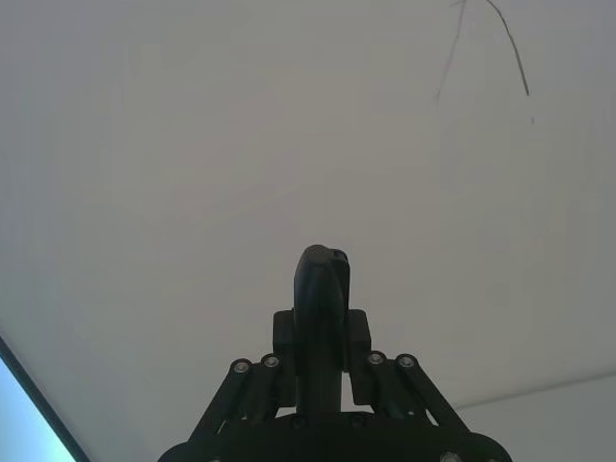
How far do you reckon the point at (x=92, y=82) is from the point at (x=525, y=409)? Use millimetres. Leave out the unit. 632
Find the depth of the point at (x=426, y=249). Use millimetres. Leave out the unit. 493
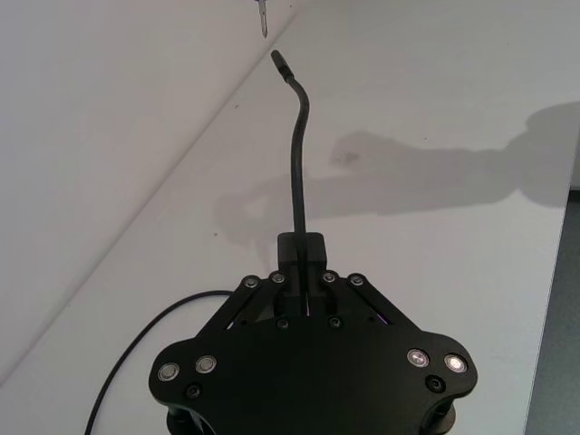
How far do you reckon the point at (x=92, y=87) is from the point at (x=120, y=164)? Use millimetres. Leave out the unit. 92
Find the depth of the point at (x=391, y=403). Use millimetres. Leave out the unit. 87
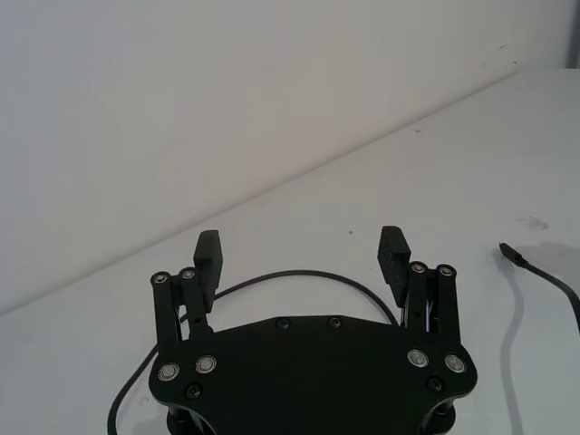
How far do you reckon the point at (x=89, y=405) is from the point at (x=285, y=35)? Use millimetres. Leave out the unit. 472
Find the depth of the point at (x=458, y=147). Use millimetres. Leave out the unit. 563
